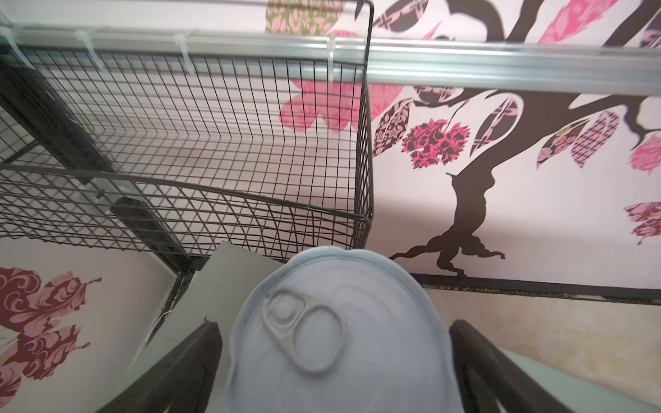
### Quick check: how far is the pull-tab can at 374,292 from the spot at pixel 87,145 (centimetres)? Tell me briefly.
Approximately 42.8 centimeters.

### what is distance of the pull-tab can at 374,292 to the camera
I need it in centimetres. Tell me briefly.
9.2 centimeters, roughly.

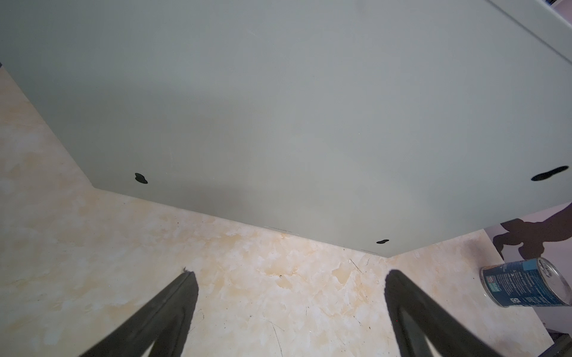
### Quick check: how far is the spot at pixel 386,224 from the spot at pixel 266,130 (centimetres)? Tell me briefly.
Approximately 23.0 centimeters.

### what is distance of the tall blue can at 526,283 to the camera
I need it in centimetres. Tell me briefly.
42.1 centimeters, roughly.

